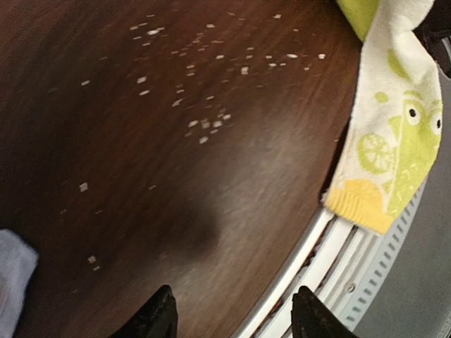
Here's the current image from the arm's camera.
fingers to the towel at (x=390, y=149) forward along the gripper's axis: 4.3 in
left/right shift for the towel at (x=390, y=149): 5.5 in right
